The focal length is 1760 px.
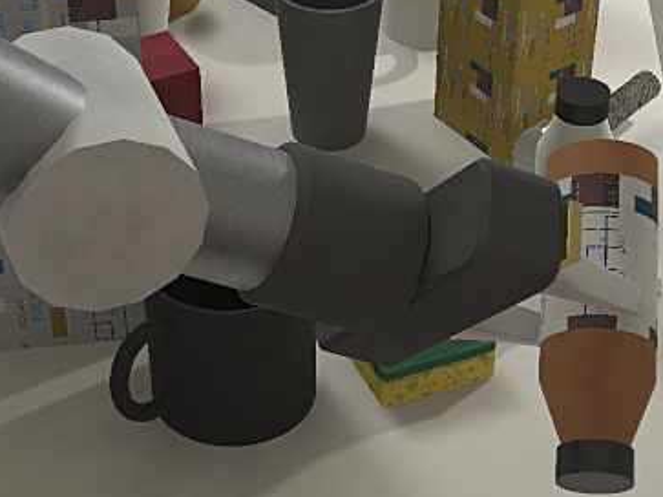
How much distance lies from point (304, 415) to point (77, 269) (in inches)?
15.13

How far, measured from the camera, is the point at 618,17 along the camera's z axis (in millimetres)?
1291

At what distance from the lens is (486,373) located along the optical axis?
974 mm

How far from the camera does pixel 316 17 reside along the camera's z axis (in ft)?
3.548

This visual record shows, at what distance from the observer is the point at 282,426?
3.081 ft

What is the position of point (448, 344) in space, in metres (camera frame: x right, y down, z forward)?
(0.064, 0.052, 0.962)

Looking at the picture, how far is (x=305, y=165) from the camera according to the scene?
24.35 inches

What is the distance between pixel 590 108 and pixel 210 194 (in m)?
0.410

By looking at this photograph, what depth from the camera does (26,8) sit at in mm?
866

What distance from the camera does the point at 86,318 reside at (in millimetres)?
990

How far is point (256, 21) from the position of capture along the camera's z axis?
128.6 cm

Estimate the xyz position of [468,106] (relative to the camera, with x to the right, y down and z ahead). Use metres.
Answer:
(0.089, -0.092, 1.148)

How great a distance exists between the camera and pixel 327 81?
1.114 meters

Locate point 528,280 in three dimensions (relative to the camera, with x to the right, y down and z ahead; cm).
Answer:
(6.9, 1.1, 61.3)
